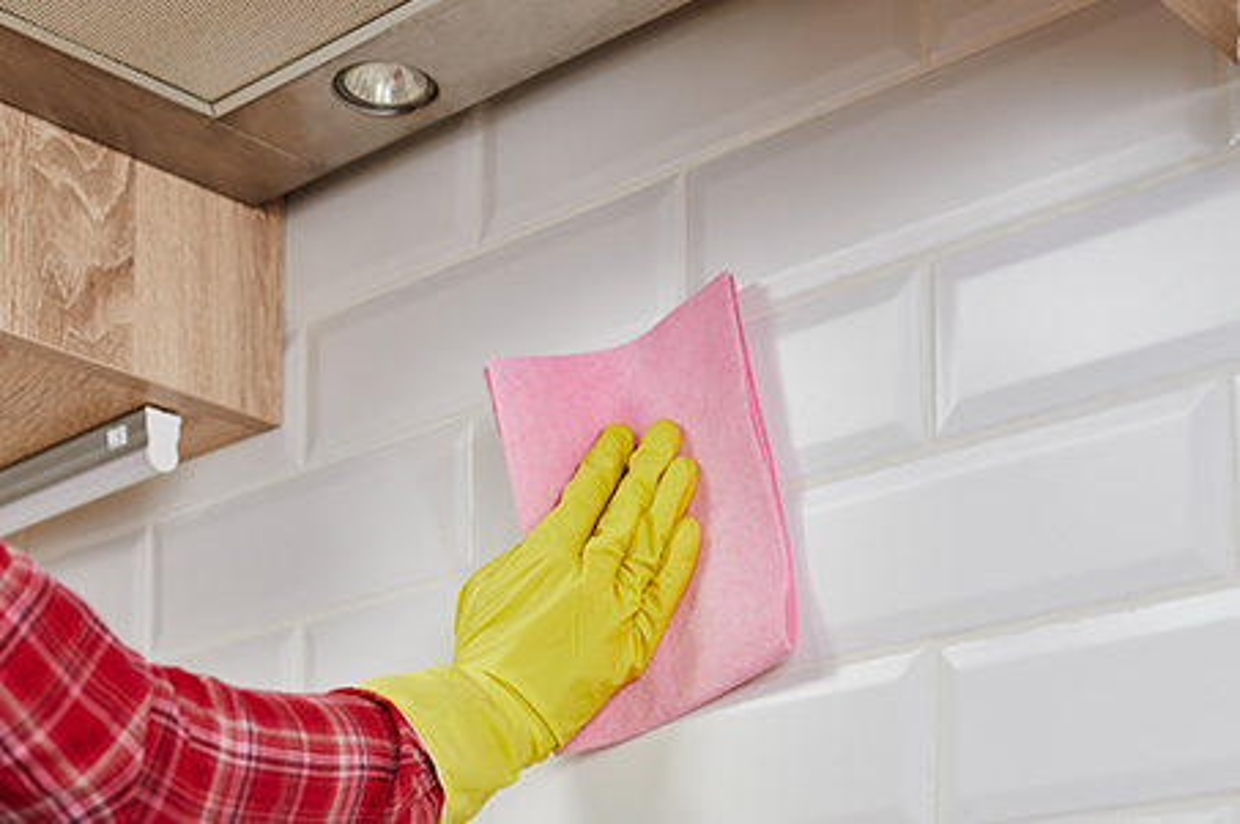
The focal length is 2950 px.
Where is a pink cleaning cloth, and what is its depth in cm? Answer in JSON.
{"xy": [724, 499], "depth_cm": 167.1}
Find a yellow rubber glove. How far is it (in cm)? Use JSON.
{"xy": [559, 620], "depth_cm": 164.4}
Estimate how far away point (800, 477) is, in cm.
166.3
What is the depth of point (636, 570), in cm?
166.8
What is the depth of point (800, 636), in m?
1.636
